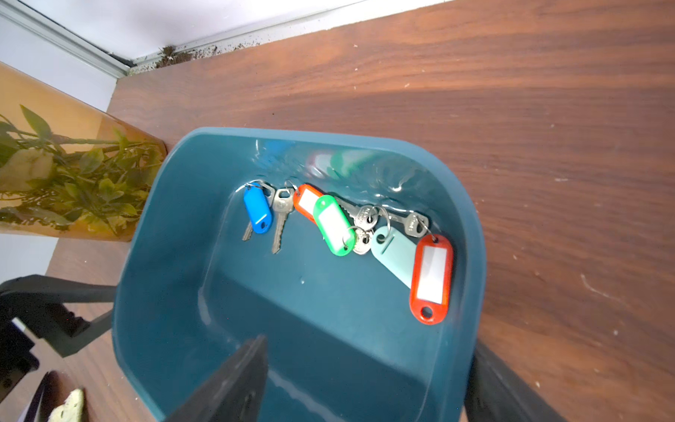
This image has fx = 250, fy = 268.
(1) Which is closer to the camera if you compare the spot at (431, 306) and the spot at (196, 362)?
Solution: The spot at (431, 306).
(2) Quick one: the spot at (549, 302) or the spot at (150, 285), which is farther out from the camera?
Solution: The spot at (150, 285).
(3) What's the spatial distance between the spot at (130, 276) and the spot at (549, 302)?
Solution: Roughly 27.8 centimetres.
